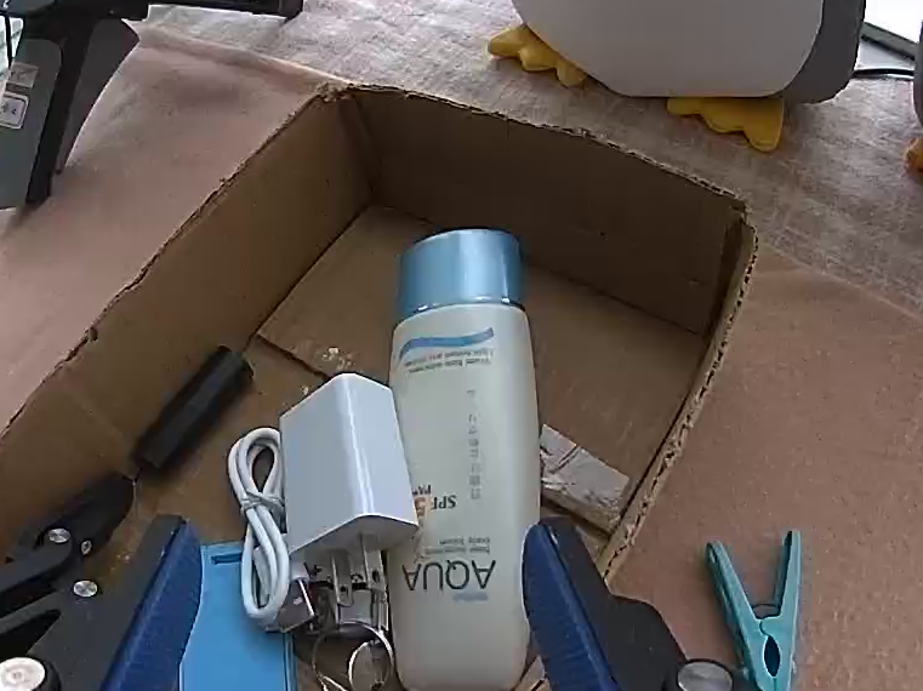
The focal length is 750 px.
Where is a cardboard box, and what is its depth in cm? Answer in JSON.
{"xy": [634, 256], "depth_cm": 24.3}
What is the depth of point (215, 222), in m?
0.258
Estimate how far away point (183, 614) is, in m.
0.102
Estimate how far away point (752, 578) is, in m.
0.201
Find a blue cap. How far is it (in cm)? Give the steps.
Location: (453, 267)
Edge pixels: (398, 280), (520, 263)
Span in the image = √((520 − 398)² + (280 − 263)²) = 123 px
Actual span ≈ 4.1 cm
Distance = focal length × actual span / span in the image = 750 × 4.1 / 123 = 25.0 cm
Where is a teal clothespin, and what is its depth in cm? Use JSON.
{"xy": [763, 639], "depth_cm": 18.0}
